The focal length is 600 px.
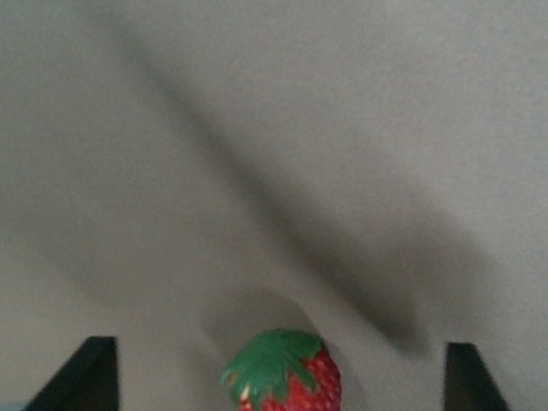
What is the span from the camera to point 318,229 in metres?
0.168

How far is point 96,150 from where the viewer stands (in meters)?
0.181

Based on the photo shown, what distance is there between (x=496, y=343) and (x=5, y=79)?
0.531 ft

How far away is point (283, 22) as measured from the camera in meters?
0.158

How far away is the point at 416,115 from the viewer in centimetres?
15.4

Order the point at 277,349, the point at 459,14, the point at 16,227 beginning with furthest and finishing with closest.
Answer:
the point at 16,227 → the point at 277,349 → the point at 459,14

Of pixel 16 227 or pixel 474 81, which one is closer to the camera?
pixel 474 81

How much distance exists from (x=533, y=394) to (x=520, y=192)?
5.6 cm

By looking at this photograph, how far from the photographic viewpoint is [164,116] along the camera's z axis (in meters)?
0.173

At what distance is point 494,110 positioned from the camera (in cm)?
14.9

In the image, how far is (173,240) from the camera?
180mm

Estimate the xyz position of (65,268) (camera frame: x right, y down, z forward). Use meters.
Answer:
(-0.064, 0.019, 0.192)

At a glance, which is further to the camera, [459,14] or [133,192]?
[133,192]

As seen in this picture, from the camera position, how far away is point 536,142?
0.148m

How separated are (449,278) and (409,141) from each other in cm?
3.9

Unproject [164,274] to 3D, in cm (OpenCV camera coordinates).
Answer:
(-3.2, 2.0, 18.4)

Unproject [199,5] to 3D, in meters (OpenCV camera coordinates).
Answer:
(-0.020, -0.055, 0.163)

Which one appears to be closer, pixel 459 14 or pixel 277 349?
pixel 459 14

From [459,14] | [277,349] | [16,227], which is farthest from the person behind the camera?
[16,227]

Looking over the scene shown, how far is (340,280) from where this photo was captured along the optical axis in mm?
170

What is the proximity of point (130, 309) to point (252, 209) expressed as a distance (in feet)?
0.169

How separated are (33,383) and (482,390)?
14.5 centimetres

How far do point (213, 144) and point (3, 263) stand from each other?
0.268ft
